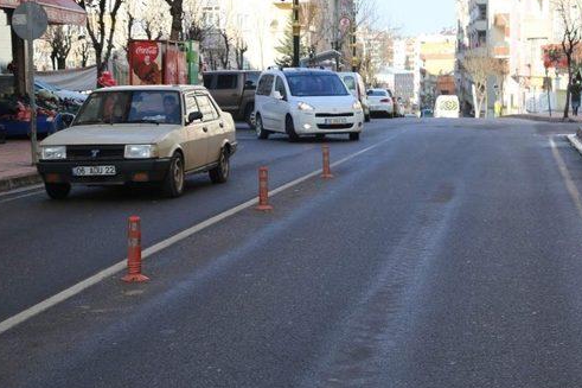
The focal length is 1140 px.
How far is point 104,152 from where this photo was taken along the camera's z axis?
566 inches

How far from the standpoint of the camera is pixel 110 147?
47.0ft

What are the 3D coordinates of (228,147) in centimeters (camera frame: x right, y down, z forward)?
(-96, -71, 1739)

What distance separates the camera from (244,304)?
25.8 feet

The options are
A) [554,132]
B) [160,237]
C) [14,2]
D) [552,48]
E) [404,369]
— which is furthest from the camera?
[552,48]

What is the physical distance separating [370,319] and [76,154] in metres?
7.93

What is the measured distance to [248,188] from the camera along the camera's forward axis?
16352 millimetres

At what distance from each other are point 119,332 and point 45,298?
1.35 meters

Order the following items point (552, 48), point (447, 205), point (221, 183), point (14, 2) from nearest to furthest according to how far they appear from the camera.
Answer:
point (447, 205), point (221, 183), point (14, 2), point (552, 48)

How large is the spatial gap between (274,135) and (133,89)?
633 inches

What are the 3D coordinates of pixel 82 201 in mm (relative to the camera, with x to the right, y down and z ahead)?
(-2741, 94, 14893)

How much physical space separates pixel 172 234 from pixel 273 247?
1.37m

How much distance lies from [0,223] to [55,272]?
3.73 meters

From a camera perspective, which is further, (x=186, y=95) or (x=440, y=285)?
(x=186, y=95)

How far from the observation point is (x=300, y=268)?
9340 mm

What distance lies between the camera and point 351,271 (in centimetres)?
921

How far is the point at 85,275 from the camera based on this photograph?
9.03 metres

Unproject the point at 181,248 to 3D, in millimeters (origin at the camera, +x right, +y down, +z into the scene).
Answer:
(-1006, 503, 10471)

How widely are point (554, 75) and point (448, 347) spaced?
73.3 m

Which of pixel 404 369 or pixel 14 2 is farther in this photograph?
pixel 14 2

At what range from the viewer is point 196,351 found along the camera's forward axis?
21.2 feet

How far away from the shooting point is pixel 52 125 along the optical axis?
27.7 meters

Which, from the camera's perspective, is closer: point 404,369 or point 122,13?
point 404,369
